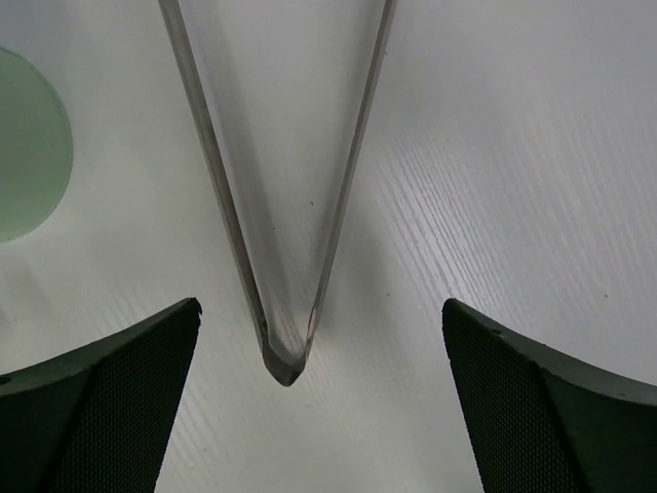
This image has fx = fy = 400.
The green lid is positioned to the gripper's left.
Along the tool axis, the green lid sits beyond the tool tip by 8 centimetres.
